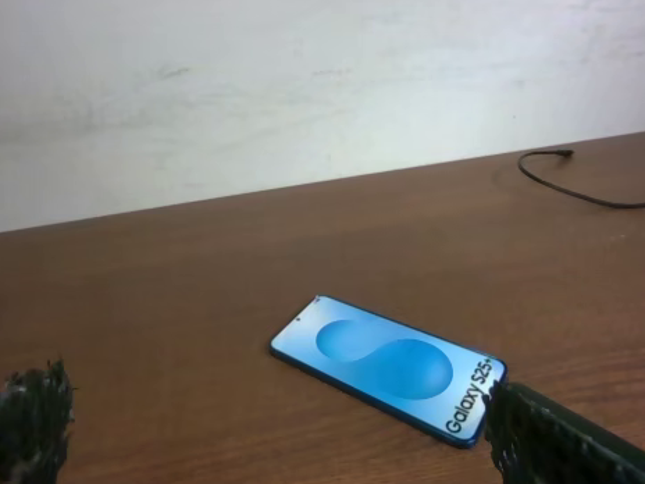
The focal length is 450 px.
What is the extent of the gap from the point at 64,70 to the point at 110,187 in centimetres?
15.1

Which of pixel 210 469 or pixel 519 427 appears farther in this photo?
pixel 210 469

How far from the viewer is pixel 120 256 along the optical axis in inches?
19.51

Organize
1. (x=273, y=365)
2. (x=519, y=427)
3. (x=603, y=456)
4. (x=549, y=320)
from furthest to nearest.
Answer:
(x=549, y=320) → (x=273, y=365) → (x=519, y=427) → (x=603, y=456)

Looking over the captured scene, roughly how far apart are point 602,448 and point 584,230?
1.526 feet

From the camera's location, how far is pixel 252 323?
383mm

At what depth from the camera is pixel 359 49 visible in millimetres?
564

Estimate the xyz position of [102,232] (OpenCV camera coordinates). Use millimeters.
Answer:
(-280, -11, 551)

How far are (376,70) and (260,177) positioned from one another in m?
0.20

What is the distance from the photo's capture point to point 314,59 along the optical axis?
21.98 inches

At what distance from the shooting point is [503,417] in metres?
0.10

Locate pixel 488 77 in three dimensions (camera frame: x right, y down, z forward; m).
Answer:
(0.219, -0.218, 0.614)

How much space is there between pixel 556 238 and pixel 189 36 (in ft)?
1.50

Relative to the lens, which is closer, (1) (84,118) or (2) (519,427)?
(2) (519,427)

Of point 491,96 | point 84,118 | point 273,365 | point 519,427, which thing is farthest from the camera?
point 491,96

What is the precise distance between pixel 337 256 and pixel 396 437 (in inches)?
8.47

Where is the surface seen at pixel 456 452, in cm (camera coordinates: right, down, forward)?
(7.8, 12.4, 27.0)

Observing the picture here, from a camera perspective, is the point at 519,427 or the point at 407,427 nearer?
the point at 519,427

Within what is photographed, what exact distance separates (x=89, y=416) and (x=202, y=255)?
21.4 cm

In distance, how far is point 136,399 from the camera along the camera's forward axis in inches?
12.44

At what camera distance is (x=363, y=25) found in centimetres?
55.2

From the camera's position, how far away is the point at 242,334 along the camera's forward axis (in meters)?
0.37

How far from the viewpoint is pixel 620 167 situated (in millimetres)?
601
